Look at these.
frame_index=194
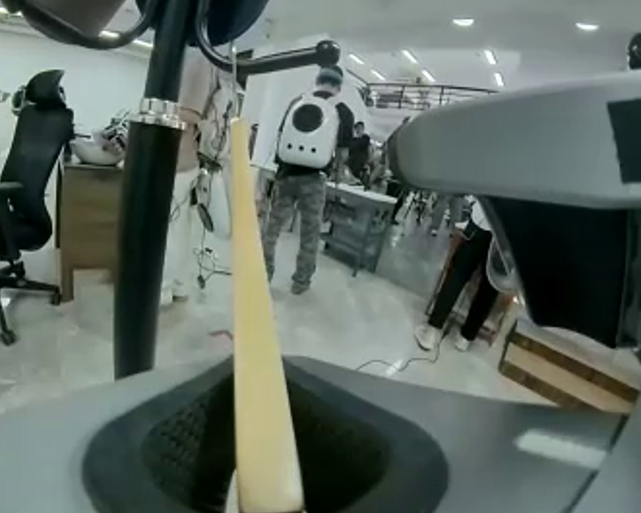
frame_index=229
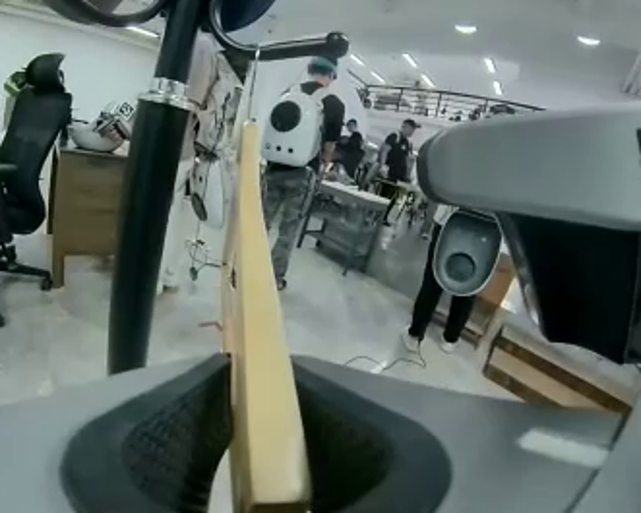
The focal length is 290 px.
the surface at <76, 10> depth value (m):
0.13
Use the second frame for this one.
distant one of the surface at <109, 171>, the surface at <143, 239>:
surface at <109, 171>
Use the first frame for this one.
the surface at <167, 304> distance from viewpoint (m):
1.51
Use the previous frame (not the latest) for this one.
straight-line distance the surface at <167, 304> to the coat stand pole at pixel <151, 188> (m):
1.51
